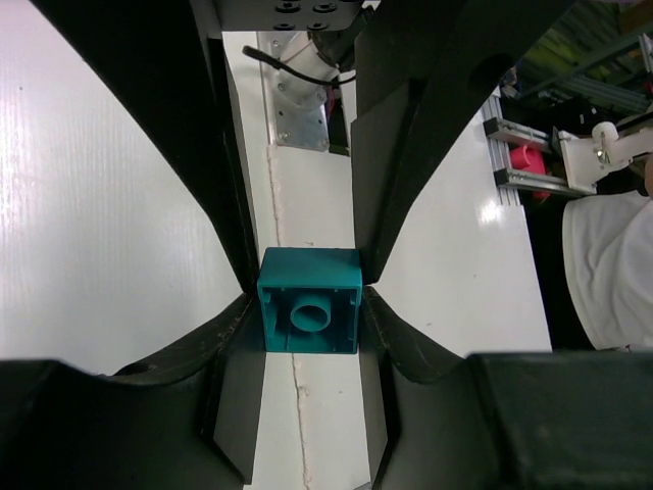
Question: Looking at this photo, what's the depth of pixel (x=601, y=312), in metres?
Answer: 0.891m.

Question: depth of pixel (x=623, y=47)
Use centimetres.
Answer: 269.8cm.

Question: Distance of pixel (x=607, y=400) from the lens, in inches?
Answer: 1.3in.

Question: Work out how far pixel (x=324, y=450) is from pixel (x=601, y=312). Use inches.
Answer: 30.2in.

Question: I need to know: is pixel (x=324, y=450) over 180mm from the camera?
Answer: Yes.

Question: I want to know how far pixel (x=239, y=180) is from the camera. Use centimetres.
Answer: 9.1cm.

